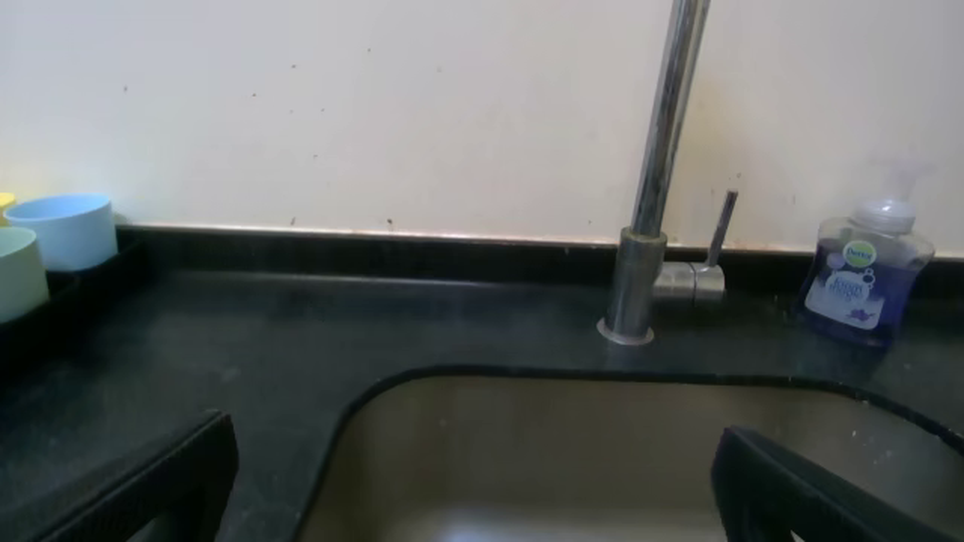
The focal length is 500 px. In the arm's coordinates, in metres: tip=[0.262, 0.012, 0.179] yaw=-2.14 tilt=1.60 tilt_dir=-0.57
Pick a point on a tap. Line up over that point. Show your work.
Tap: at (657, 166)
Spot straight below the gripper: below the image
Offset right in the image ≈ 0.128 m
Offset up in the image ≈ 0.290 m
Image right, in the arm's axes = (cos(yaw), sin(yaw)) = (cos(-2.14), sin(-2.14)) = (-0.539, -0.842)
Image up, in the arm's axes = (-sin(yaw), cos(yaw)) = (0.842, -0.539)
Move = offset right · image right + offset up · image up = 0.128 · (-0.539, -0.842) + 0.290 · (0.842, -0.539) = (0.175, -0.264) m
Goal = tip + move = (0.262, 0.012) + (0.175, -0.264) = (0.437, -0.252) m
Length of the move = √(0.175² + (-0.264)²) = 0.317 m
Lined up before the move (within 0.02 m)? 0.317 ≥ 0.02, so no
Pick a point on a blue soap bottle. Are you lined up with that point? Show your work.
Blue soap bottle: at (863, 277)
Spot straight below the gripper: below the image
Offset right in the image ≈ 0.319 m
Offset up in the image ≈ 0.296 m
Image right, in the arm's axes = (cos(yaw), sin(yaw)) = (cos(-2.14), sin(-2.14)) = (-0.539, -0.842)
Image up, in the arm's axes = (-sin(yaw), cos(yaw)) = (0.842, -0.539)
Move = offset right · image right + offset up · image up = 0.319 · (-0.539, -0.842) + 0.296 · (0.842, -0.539) = (0.077, -0.428) m
Goal = tip + move = (0.262, 0.012) + (0.077, -0.428) = (0.339, -0.416) m
Length of the move = √(0.077² + (-0.428)²) = 0.435 m
Lined up (within 0.02 m)? 0.435 ≥ 0.02, so no
